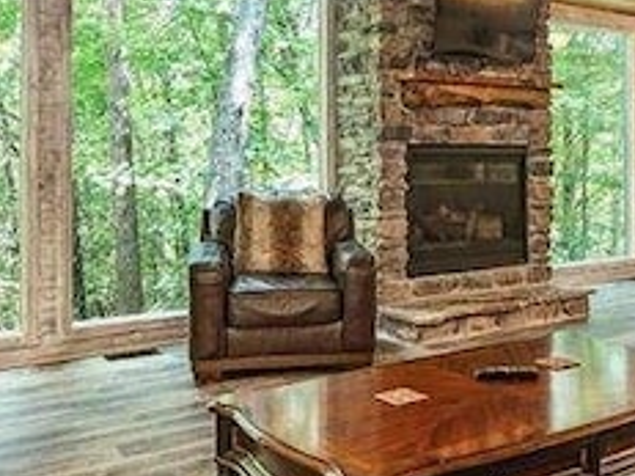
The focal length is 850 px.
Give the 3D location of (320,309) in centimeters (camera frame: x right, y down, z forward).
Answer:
(4, 36, 458)

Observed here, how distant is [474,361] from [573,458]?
695 mm

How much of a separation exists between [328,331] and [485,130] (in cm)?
210

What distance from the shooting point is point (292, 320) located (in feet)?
14.9

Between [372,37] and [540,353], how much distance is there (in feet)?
10.4

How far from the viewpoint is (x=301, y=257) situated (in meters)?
4.92

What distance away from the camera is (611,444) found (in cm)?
211

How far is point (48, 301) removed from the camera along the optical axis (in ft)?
16.6

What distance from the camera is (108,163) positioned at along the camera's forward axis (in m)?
5.29

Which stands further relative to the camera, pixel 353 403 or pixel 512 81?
pixel 512 81

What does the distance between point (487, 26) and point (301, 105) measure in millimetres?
1384

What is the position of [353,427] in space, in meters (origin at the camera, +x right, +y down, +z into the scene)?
(0.10, 0.45, 2.13)

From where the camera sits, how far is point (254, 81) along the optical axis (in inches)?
221

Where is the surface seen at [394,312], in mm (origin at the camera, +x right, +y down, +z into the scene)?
(501, 449, 5367)

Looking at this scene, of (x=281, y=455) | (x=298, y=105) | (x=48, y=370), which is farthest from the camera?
(x=298, y=105)

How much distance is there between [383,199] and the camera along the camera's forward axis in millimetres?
5506

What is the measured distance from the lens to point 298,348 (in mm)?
4589

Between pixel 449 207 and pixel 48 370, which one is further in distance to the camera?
pixel 449 207

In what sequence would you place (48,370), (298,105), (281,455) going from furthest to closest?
(298,105)
(48,370)
(281,455)

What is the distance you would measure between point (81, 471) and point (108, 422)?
58 cm

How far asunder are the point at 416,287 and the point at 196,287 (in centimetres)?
170

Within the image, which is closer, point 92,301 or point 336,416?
point 336,416

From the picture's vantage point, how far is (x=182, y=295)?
559 centimetres
